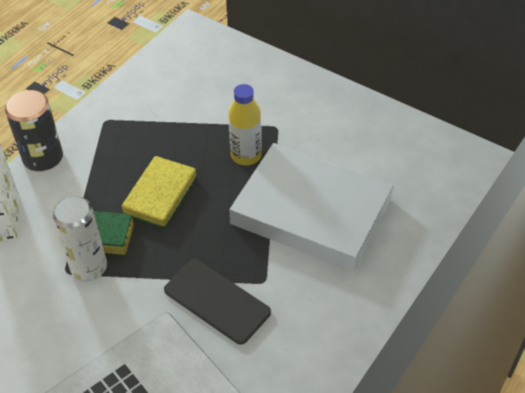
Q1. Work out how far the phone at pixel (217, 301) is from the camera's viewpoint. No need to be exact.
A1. Around 1.2 m.

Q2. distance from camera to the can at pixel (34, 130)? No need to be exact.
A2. Around 1.3 m.

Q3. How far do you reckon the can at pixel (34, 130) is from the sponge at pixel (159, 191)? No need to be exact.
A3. Around 0.2 m.

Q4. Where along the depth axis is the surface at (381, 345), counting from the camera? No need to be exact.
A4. Around 1.2 m.

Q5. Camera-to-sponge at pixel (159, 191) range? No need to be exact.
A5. Around 1.3 m.

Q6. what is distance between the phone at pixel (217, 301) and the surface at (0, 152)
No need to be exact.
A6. Around 0.4 m.

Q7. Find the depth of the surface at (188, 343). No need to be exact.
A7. Around 1.1 m.

